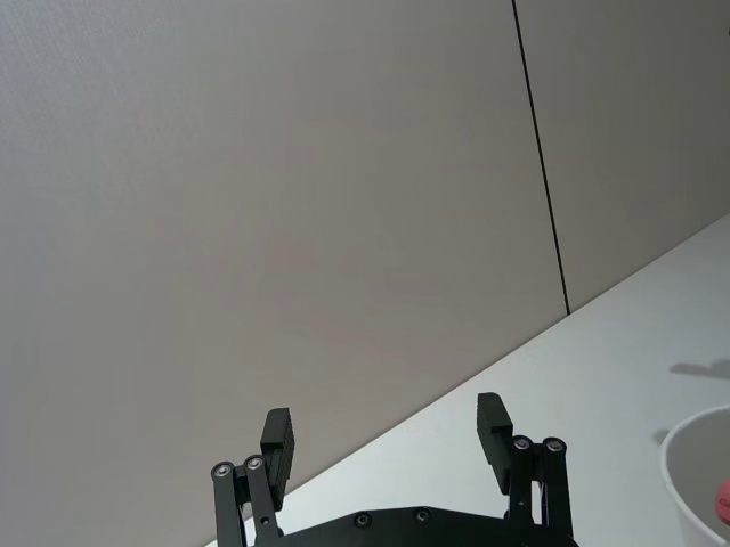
In this photo, does the surface at (418, 220) lie less than 20cm from the point the shot was taken from? Reply YES or NO.
NO
depth of the surface at (189, 358)
~34.1cm
Distance, the surface at (370, 38) to the surface at (622, 115)?
~33.7cm
